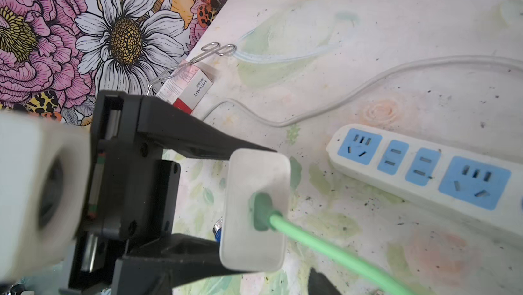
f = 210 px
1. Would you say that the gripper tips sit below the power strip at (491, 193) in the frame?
Yes.
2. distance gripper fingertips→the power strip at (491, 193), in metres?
Approximately 0.211 metres.
